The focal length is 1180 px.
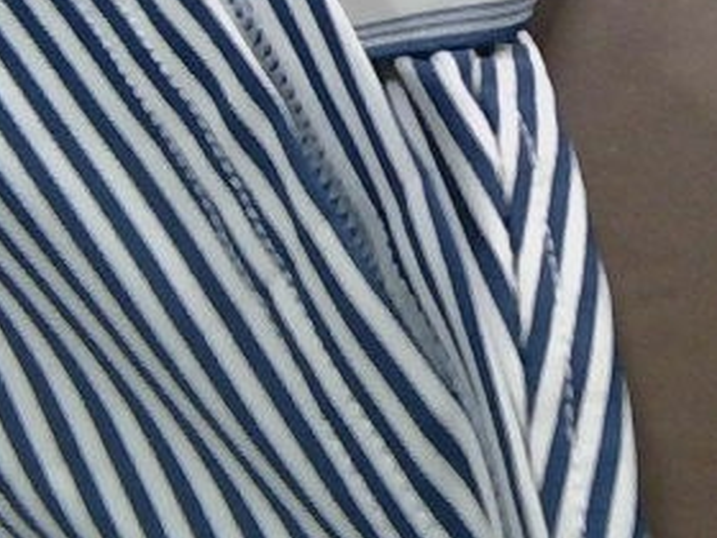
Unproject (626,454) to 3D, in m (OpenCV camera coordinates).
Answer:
(0.041, 0.028, 0.183)

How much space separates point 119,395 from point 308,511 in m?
0.036

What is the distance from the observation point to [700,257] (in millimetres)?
192

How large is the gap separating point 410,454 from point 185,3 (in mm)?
80

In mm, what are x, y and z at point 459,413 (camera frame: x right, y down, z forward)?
(16, 22, 184)

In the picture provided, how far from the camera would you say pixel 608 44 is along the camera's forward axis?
0.193 m

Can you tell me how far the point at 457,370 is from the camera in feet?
0.597

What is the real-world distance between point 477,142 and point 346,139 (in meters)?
0.021

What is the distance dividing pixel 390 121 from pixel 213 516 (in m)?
0.068

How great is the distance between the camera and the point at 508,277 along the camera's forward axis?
0.598 feet

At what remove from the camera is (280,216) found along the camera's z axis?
0.625 feet

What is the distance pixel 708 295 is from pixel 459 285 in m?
0.043

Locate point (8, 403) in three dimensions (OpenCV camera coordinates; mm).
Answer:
(-56, 21, 203)

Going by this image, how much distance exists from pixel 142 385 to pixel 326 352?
0.031 m

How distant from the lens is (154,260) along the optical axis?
19.0cm

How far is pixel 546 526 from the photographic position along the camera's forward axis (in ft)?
0.572

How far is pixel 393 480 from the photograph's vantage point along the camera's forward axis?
0.611 feet

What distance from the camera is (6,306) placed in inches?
8.02
